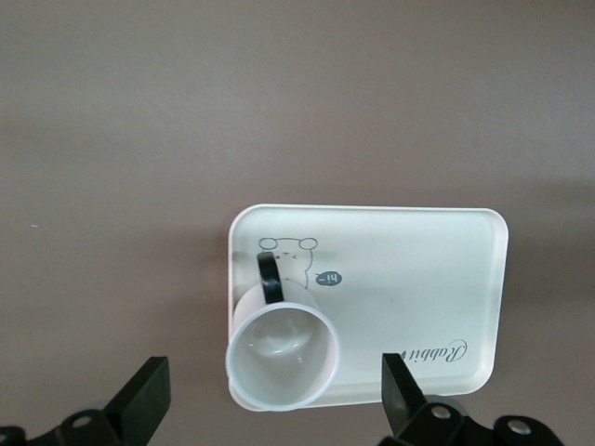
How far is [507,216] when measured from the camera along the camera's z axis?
1.344ft

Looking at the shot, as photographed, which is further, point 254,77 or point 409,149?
point 409,149

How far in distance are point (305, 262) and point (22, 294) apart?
10.56 inches

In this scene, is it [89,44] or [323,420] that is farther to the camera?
[323,420]

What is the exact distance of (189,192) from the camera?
34.6cm

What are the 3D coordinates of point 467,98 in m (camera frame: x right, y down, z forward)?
(0.178, -0.138, 0.382)

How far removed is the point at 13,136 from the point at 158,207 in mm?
135

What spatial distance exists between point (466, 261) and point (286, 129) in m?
0.249

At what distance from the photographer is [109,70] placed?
1.050ft

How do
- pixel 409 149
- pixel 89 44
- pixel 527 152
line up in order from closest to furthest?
pixel 89 44 → pixel 409 149 → pixel 527 152

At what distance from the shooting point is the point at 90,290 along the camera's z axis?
34.2 centimetres

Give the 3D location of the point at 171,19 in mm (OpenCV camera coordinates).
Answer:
(-117, -187, 323)

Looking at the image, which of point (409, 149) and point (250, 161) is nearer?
point (250, 161)

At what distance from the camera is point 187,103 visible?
1.100ft

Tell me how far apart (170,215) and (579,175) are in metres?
0.461

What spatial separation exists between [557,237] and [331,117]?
0.308m

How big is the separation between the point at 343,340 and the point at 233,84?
0.288 meters

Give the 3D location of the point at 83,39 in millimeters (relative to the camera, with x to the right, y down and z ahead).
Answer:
(-191, -165, 313)

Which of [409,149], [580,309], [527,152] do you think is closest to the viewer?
[409,149]

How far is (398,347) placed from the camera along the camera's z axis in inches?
16.08

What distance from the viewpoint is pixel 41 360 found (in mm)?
343

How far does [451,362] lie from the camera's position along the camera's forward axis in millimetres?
424

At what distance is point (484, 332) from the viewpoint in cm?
42.6
